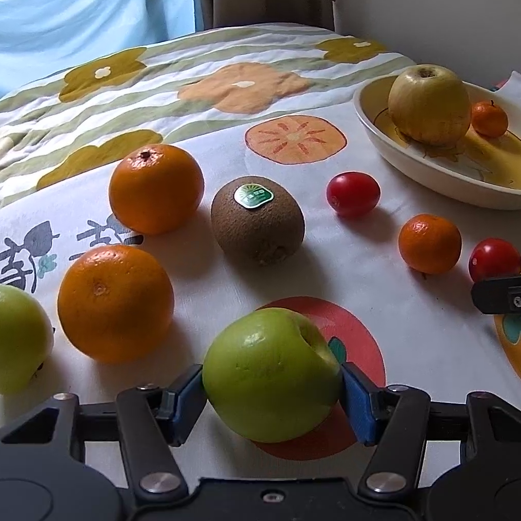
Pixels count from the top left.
<question>From the camera's angle, does the green apple head right if it's pushed at the mandarin at (429, 243)?
(1) no
(2) yes</question>
<answer>(2)</answer>
<question>If a second camera were placed far out along the first camera's view direction, facing back at it, which object would it see as more distant, the mandarin at (429, 243) or the green apple?
(1) the mandarin
(2) the green apple</question>
<answer>(2)</answer>
<question>If you nudge a selection box from the kiwi to the mandarin at (429, 243) on this image using arrow keys, do you press right or left?
(1) right
(2) left</question>
<answer>(1)</answer>
<question>Sorting the green apple and the kiwi by pixel row counted from the top, largest first, which ends up first in the list: the green apple or the kiwi?
(1) the kiwi
(2) the green apple</question>
<answer>(2)</answer>
<question>Treating the picture as a map oriented with north at the top, which is further south: the green apple or the kiwi?
(1) the kiwi
(2) the green apple</question>
<answer>(2)</answer>
<question>If the gripper traveled in a straight line from the camera to each object, which trip would be shorter, the mandarin at (429, 243) or the green apple?
(1) the mandarin
(2) the green apple</question>
<answer>(2)</answer>
